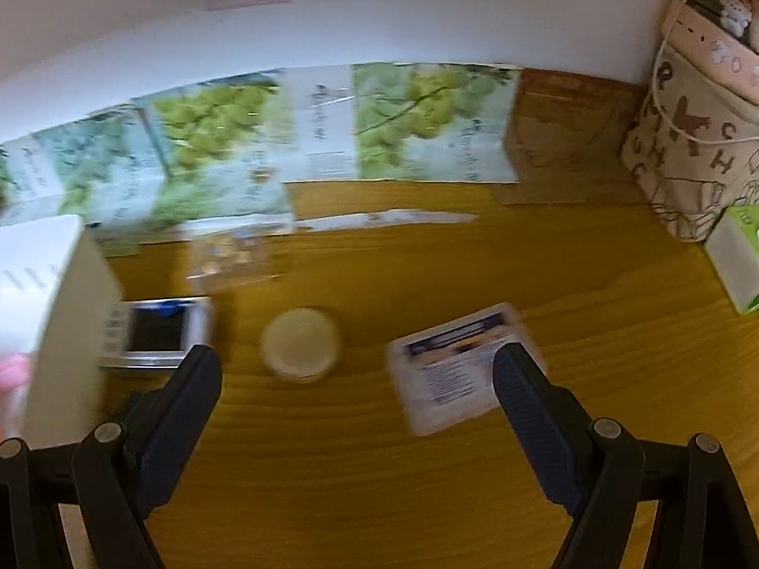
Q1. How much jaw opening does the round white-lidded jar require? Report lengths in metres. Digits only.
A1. 0.06

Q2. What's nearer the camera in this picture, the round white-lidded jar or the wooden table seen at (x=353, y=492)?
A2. wooden table

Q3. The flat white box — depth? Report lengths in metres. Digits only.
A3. 0.21

